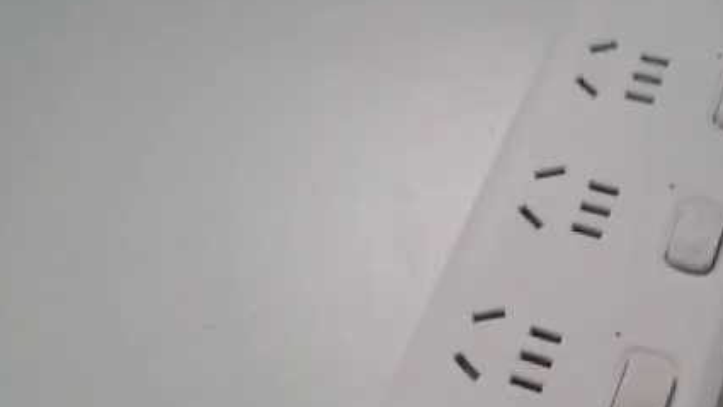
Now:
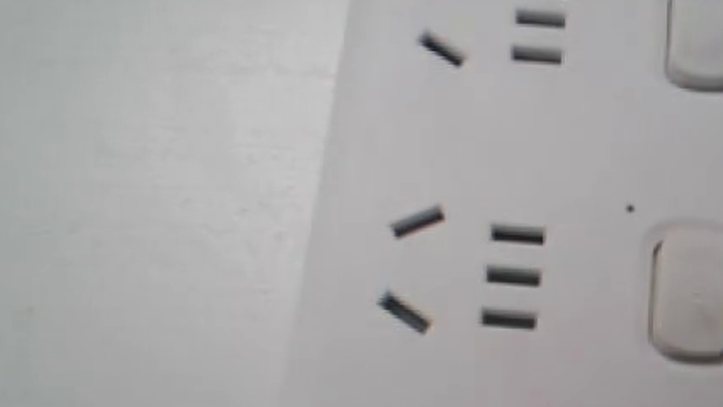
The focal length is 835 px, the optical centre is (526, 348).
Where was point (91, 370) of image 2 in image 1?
[317, 387]
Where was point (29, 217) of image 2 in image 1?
[296, 287]
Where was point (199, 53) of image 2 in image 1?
[414, 197]
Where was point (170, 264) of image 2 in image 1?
[375, 328]
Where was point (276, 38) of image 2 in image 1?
[464, 192]
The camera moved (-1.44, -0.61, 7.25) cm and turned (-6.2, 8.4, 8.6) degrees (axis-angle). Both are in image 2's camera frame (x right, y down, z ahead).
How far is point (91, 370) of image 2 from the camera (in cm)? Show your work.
Match in image 1: (317, 387)
Lens distortion: small
Corrected for the turn = (317, 387) rotated by (6.2, -8.4, -8.6) degrees = (184, 338)
Shift in x = 184 − 91 = 93 px
Pixels from centre = 184 − 526 = -342 px
Depth = (focal length × move right − pixels from centre × move ahead) / shift = (835 × (-1.44) − (-342) × 7.25) / 93 = (-1202.4 − (-2479.5)) / 93 = 1277.1 / 93 = 13.7 cm
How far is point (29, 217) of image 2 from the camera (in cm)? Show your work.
Match in image 1: (296, 287)
Lens distortion: too large to triangulate
Depth by eye ≈ 15.3 cm
